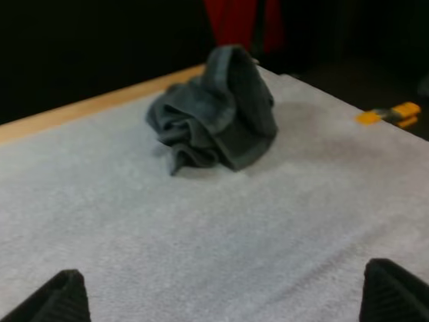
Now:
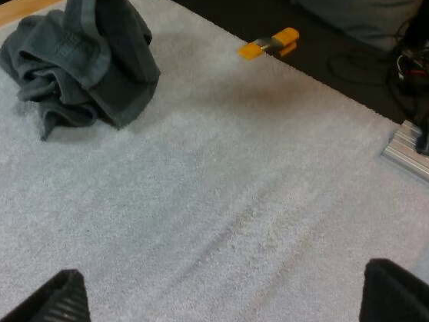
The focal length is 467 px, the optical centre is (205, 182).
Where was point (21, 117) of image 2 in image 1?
[157, 158]
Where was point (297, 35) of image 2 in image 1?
[418, 110]
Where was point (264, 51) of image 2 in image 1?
[382, 119]
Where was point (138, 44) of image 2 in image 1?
[260, 99]
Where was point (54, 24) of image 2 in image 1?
[193, 85]
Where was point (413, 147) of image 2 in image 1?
out of view
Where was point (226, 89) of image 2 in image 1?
[339, 147]
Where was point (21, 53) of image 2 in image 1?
[165, 107]
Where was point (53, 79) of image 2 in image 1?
[187, 126]
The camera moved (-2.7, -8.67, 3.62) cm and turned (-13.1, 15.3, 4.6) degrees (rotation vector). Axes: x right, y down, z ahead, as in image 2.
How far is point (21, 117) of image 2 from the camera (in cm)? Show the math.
Same point in image 1: (157, 158)
Lens distortion: small
Corrected for the turn = (157, 158) rotated by (13.1, -15.3, -4.6) degrees = (12, 51)
Disparity in y = 51 - 117 = -66 px
Pixels from centre = 51 - 182 = -131 px
Depth = (focal length * move down - pixels from centre * move ahead) / disparity = (467 * (-8.67) - (-131) * 3.62) / (-66) = (-4048.89 - (-474.22)) / (-66) = -3574.67 / (-66) = 54.2 cm
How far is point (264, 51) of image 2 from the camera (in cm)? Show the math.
Same point in image 1: (382, 119)
Lens distortion: small
Corrected for the turn = (382, 119) rotated by (13.1, -15.3, -4.6) degrees = (246, 3)
Disparity in y = 3 - 51 = -48 px
Pixels from centre = 3 - 182 = -179 px
Depth = (focal length * move down - pixels from centre * move ahead) / disparity = (467 * (-8.67) - (-179) * 3.62) / (-48) = (-4048.89 - (-647.98)) / (-48) = -3400.91 / (-48) = 70.9 cm
